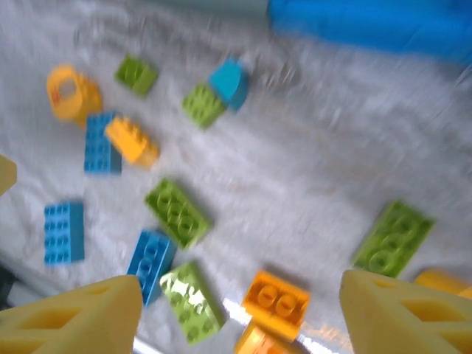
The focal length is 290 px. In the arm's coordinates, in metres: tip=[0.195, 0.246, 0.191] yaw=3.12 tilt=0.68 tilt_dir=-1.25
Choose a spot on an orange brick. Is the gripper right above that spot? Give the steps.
Orange brick: pixel (276, 304)
Spot straight below the gripper: (289, 252)
Gap right in the image ≈ -0.010 m
Gap up in the image ≈ -0.038 m
Image right, in the arm's axes = (cos(yaw), sin(yaw)) = (cos(3.12), sin(3.12)) = (-1.000, 0.022)
Image up, in the arm's axes = (-sin(yaw), cos(yaw)) = (-0.022, -1.000)
Move = gap right * image right + gap up * image up = -0.010 * (-1.000, 0.022) + (-0.038) * (-0.022, -1.000) = (0.011, 0.038) m
Goal = tip + move = (0.195, 0.246) + (0.011, 0.038) = (0.206, 0.284) m
Length of the move = sqrt(0.011^2 + 0.038^2) = 0.040 m
Lined up (within 0.02 m)? 0.040 >= 0.02, so no
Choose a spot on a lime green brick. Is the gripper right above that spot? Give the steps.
Lime green brick: pixel (197, 311)
Spot straight below the gripper: (289, 252)
Gap right in the image ≈ -0.080 m
Gap up in the image ≈ -0.049 m
Image right, in the arm's axes = (cos(yaw), sin(yaw)) = (cos(3.12), sin(3.12)) = (-1.000, 0.022)
Image up, in the arm's axes = (-sin(yaw), cos(yaw)) = (-0.022, -1.000)
Move = gap right * image right + gap up * image up = -0.080 * (-1.000, 0.022) + (-0.049) * (-0.022, -1.000) = (0.081, 0.047) m
Goal = tip + move = (0.195, 0.246) + (0.081, 0.047) = (0.276, 0.293) m
Length of the move = sqrt(0.081^2 + 0.047^2) = 0.094 m
Lined up (within 0.02 m)? 0.094 >= 0.02, so no
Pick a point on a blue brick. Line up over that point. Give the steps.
Blue brick: pixel (64, 217)
Spot straight below the gripper: (289, 252)
Gap right in the image ≈ -0.227 m
Gap up in the image ≈ 0.036 m
Image right, in the arm's axes = (cos(yaw), sin(yaw)) = (cos(3.12), sin(3.12)) = (-1.000, 0.022)
Image up, in the arm's axes = (-sin(yaw), cos(yaw)) = (-0.022, -1.000)
Move = gap right * image right + gap up * image up = -0.227 * (-1.000, 0.022) + 0.036 * (-0.022, -1.000) = (0.226, -0.041) m
Goal = tip + move = (0.195, 0.246) + (0.226, -0.041) = (0.421, 0.205) m
Length of the move = sqrt(0.226^2 + (-0.041)^2) = 0.230 m
Already lined up (within 0.02 m)? 0.230 >= 0.02, so no
